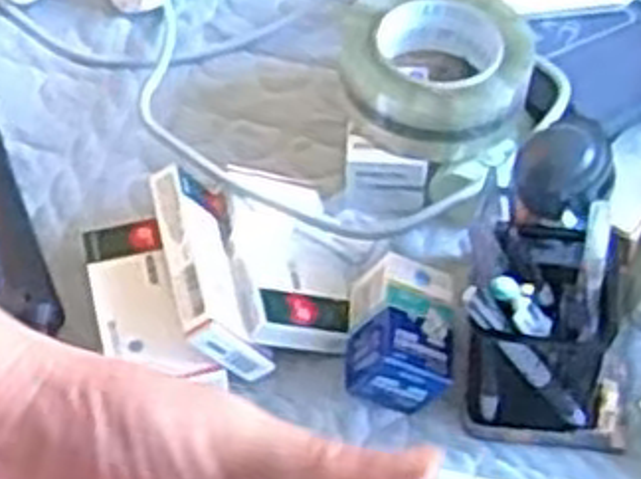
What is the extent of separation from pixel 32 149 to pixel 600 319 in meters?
0.396

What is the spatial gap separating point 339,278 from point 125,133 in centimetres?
19.7

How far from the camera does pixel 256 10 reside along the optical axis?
0.945 metres

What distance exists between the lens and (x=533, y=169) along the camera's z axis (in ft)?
2.307

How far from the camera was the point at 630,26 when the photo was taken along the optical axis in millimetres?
888

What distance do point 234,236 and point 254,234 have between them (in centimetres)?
1.4

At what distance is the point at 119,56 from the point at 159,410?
1.974ft

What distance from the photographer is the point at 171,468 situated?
35.5 cm

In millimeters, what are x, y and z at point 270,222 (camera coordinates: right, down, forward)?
(-30, -10, 796)

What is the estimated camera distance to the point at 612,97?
2.803 feet

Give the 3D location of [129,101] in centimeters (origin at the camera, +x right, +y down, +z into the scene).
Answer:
(-13.0, -9.4, 90.5)

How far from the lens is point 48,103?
90.9 cm

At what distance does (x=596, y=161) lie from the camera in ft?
2.255

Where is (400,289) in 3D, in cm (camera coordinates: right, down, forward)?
(4.6, 2.9, 74.7)

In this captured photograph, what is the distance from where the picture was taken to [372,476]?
348mm

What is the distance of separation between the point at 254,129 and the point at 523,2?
0.200m

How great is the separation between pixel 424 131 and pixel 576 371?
0.179m

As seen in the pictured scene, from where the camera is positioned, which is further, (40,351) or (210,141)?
(210,141)

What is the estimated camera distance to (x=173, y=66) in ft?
3.006
